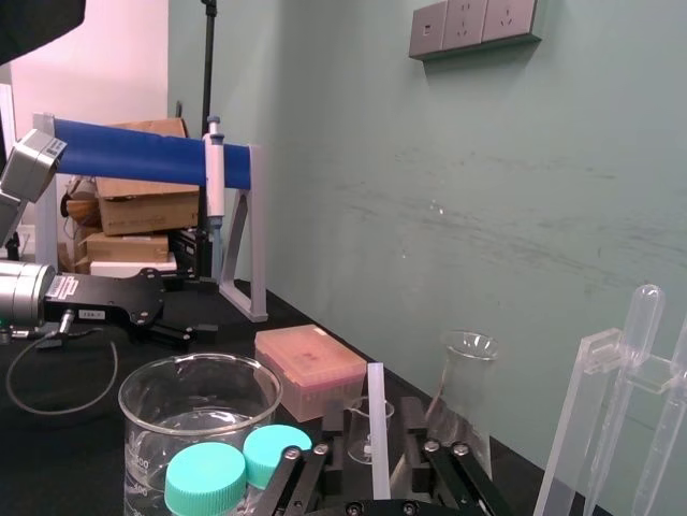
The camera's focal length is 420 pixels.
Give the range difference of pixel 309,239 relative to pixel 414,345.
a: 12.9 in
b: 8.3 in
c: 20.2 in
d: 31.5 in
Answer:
a
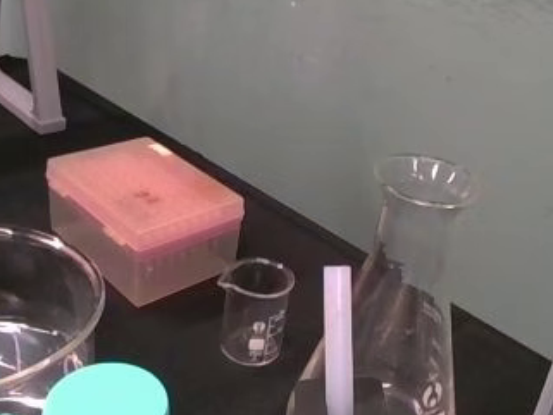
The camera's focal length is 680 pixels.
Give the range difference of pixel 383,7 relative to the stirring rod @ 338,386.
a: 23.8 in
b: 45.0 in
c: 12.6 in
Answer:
a
